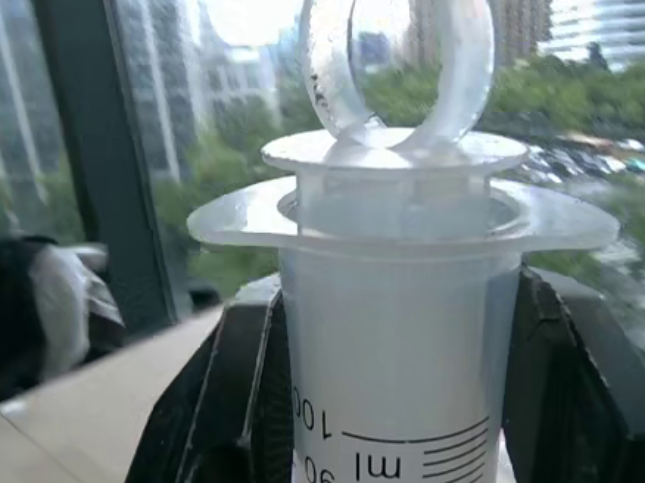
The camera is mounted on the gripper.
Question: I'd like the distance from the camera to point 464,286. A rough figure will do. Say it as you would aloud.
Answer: seven centimetres

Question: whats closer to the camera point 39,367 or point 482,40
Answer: point 482,40

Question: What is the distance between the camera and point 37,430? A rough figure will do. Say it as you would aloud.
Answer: fifty-one centimetres

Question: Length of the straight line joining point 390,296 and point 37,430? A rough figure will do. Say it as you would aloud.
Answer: fifty-three centimetres

